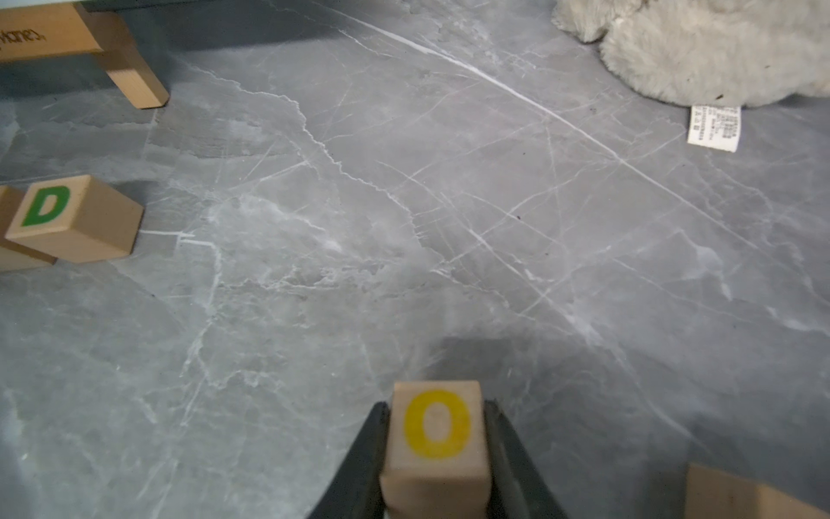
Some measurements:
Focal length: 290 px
Should the TCP slide left or right to align with the wooden stand at pixel column 102, row 38? Tell me briefly.
Answer:
Left!
Could you tell me the side and height adjustment to line the gripper up with the white plush dog at pixel column 722, row 52? Reply in plain English.
Answer:
Needs 14.5 centimetres right and 10.7 centimetres up to point at the white plush dog at pixel column 722, row 52.
Please estimate the fingertips' distance from the light-wood letter block at pixel column 436, row 480. Tell me briefly.
Answer:
I'd put it at 2.6 centimetres.
How far forward of the tool tip is the white plush dog at pixel column 722, row 52, along the tool axis? Tell me briefly.
Answer:
I'd say 10.7 centimetres.
which way in the cam pic up or down so the jaws face the wooden stand at pixel column 102, row 38
Tell me briefly.
Answer:
Should be up.
